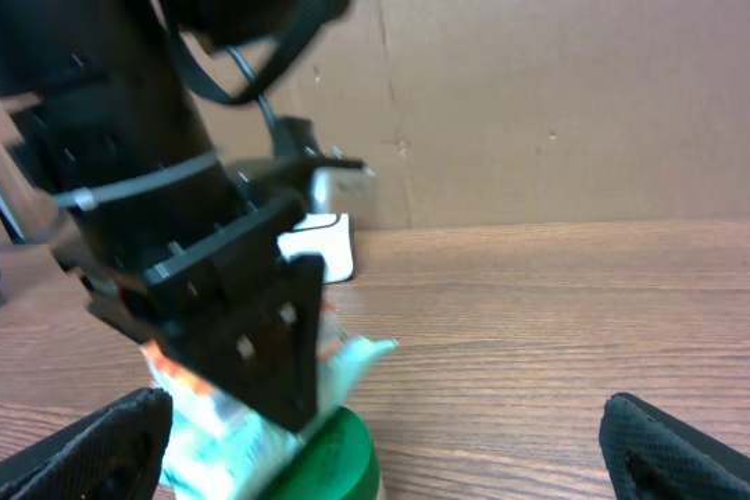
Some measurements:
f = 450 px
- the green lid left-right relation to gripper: left
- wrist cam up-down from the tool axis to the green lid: down 10.6 cm
